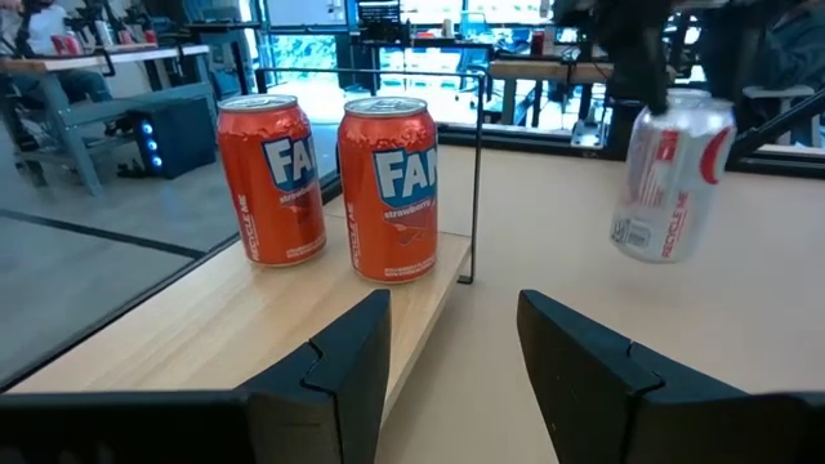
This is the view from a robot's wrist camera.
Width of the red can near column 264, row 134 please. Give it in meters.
About 0.062 m
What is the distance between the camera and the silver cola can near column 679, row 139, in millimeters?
About 276 mm
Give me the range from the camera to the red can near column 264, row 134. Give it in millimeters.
About 279 mm
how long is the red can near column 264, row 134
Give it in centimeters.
About 12.7 cm
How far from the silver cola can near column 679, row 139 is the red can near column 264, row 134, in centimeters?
About 27.7 cm
